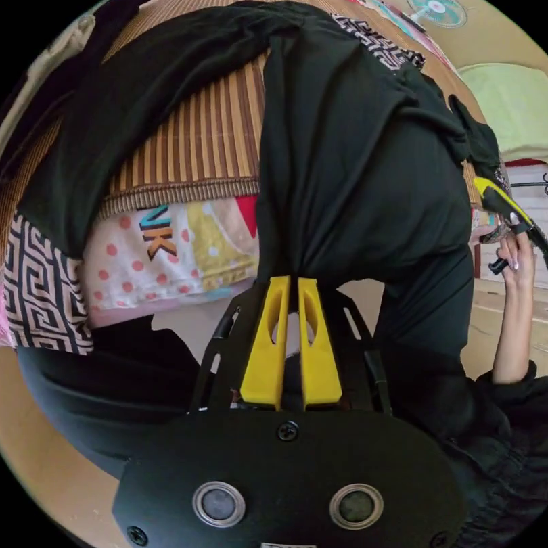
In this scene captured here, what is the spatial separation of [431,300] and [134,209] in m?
0.499

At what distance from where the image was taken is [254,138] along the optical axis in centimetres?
14.4

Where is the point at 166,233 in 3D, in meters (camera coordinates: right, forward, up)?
(-0.088, 0.143, 0.034)

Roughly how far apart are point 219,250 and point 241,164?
0.077 m

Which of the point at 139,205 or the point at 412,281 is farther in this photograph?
the point at 412,281

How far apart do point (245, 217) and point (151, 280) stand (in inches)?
4.10

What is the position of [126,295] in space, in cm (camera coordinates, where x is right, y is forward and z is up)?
(-14.8, 16.0, -2.0)

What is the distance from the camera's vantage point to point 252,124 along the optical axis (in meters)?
0.139

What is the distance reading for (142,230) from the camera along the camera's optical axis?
0.437 feet

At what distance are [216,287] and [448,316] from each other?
447 millimetres

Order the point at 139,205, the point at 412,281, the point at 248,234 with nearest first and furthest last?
the point at 139,205
the point at 248,234
the point at 412,281

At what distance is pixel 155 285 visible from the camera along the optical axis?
6.43 inches

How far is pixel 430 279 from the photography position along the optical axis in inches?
13.10

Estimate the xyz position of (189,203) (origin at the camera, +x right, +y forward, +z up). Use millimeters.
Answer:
(-69, 143, 56)

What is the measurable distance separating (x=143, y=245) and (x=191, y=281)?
5.4 cm

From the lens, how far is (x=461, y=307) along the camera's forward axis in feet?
0.951

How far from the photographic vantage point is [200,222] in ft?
0.497

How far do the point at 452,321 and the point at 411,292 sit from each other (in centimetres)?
11.8

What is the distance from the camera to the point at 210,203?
0.149 metres

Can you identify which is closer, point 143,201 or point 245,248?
point 143,201

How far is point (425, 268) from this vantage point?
1.125ft

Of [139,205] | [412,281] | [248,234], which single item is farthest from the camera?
[412,281]
